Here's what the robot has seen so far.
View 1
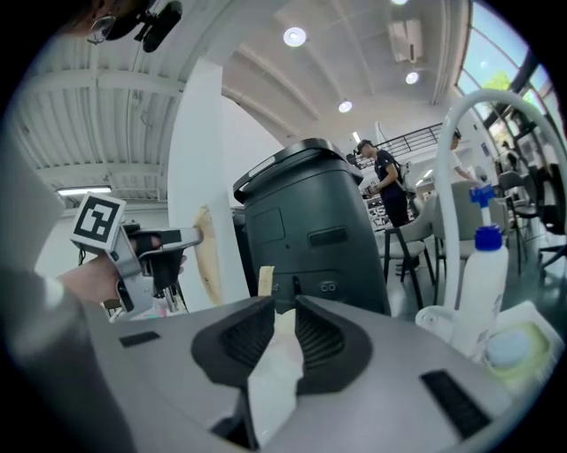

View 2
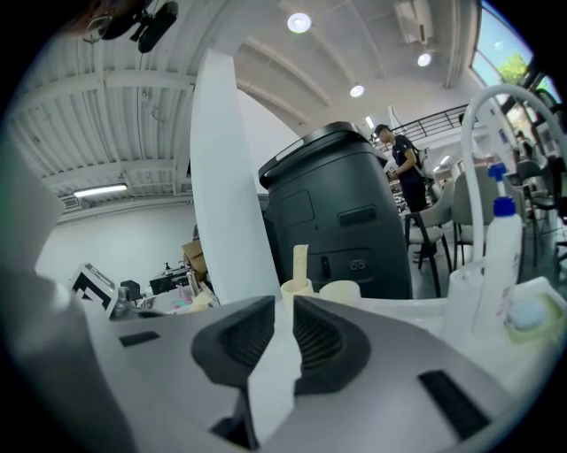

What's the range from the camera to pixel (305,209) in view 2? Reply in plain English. Pixel (305,209) in view 2 sits about 513 mm away.
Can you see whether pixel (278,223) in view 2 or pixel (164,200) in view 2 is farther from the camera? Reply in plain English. That's pixel (164,200) in view 2.
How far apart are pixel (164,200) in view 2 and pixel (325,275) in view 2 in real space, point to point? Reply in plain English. Roughly 3908 mm in a straight line.
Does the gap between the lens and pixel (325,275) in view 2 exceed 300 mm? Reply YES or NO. YES
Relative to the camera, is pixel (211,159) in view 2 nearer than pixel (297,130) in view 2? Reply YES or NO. YES
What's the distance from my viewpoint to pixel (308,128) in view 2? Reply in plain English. That's 5008 mm.
